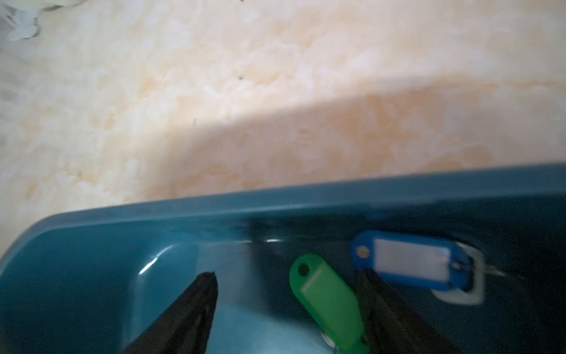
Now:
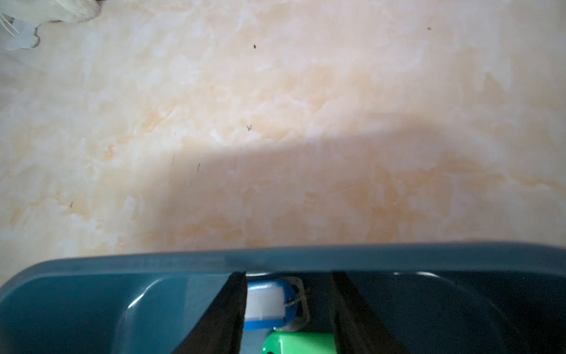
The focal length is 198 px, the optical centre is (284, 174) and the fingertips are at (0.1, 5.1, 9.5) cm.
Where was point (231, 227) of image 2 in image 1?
[229, 172]
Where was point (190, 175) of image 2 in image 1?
[187, 131]
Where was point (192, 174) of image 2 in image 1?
[189, 129]
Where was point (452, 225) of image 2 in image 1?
[446, 140]
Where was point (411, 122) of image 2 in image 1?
[401, 46]
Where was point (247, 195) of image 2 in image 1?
[242, 140]
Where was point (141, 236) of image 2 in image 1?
[145, 193]
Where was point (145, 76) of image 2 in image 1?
[139, 46]
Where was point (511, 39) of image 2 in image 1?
out of view
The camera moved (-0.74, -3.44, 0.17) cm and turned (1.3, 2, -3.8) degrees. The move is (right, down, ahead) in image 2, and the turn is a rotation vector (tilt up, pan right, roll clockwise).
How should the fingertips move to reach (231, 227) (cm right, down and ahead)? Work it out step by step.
In image 1: (229, 172)
Lens distortion: small
Corrected for the turn = (229, 172) rotated by (-1.3, -2, 3.8) degrees = (222, 173)
Parallax in y = 173 - 227 = -54 px
Pixels from centre = 173 - 174 = -1 px
Depth = (focal length * move down - pixels from centre * move ahead) / parallax = (198 * (-3.44) - (-1) * 0.17) / (-54) = (-681.12 - (-0.17)) / (-54) = -680.95 / (-54) = 12.6 cm
Right of the camera ~ -3.4 cm
Down from the camera ~ 3.1 cm
From the fingertips = (right, down, depth) - fingertips = (-3.4, 3.1, 12.6) - (0.1, 5.1, 9.5) = (-3.5, -2.0, 3.1) cm
Would the fingertips close on that exact spot? no
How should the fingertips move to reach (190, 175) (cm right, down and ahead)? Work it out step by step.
In image 1: (187, 131)
Lens distortion: small
Corrected for the turn = (187, 131) rotated by (-1.3, -2, 3.8) degrees = (182, 128)
Parallax in y = 128 - 175 = -47 px
Pixels from centre = 128 - 174 = -46 px
Depth = (focal length * move down - pixels from centre * move ahead) / parallax = (198 * (-3.44) - (-46) * 0.17) / (-47) = (-681.12 - (-7.82)) / (-47) = -673.3 / (-47) = 14.3 cm
Right of the camera = (x - centre x) * depth / focal length = (190 - 284) * 14.3 / 198 = -6.8 cm
Down from the camera = (y - centre y) * depth / focal length = (175 - 174) * 14.3 / 198 = 0.1 cm
From the fingertips = (right, down, depth) - fingertips = (-6.8, 0.1, 14.3) - (0.1, 5.1, 9.5) = (-6.9, -5.0, 4.8) cm
Would the fingertips close on that exact spot? no
